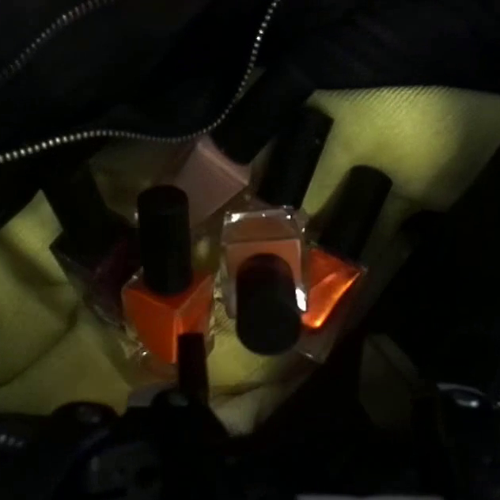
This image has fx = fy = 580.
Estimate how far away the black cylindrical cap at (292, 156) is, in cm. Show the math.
Real size ≈ 1.7 cm
Endpoints: (274, 149), (315, 165)
Apparent size = √((315 - 274)² + (165 - 149)²) = 44 px
Distance from the camera = focal length · real size / apparent size = 580 · 1.7 / 44 = 22.4 cm
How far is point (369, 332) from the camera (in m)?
0.236
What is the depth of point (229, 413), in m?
0.249
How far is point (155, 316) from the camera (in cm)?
20.5
